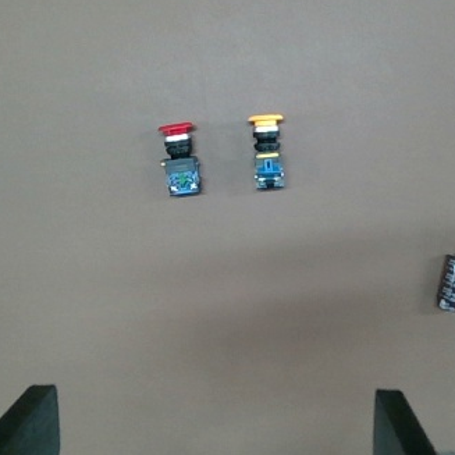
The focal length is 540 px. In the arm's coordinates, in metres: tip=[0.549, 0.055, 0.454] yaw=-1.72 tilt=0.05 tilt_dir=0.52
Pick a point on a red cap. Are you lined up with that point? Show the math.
Red cap: pixel (174, 128)
Spot straight below the gripper: (256, 228)
Offset right in the image: about -0.086 m
Offset up in the image: about 0.113 m
Image right, in the arm's axes = (cos(yaw), sin(yaw)) = (cos(-1.72), sin(-1.72)) = (-0.149, -0.989)
Image up, in the arm's axes = (-sin(yaw), cos(yaw)) = (0.989, -0.149)
Move = offset right * image right + offset up * image up = -0.086 * (-0.149, -0.989) + 0.113 * (0.989, -0.149) = (0.125, 0.068) m
Goal = tip + move = (0.549, 0.055) + (0.125, 0.068) = (0.674, 0.123) m
Length of the move = sqrt(0.125^2 + 0.068^2) = 0.142 m
Lined up (within 0.02 m)? 0.142 >= 0.02, so no
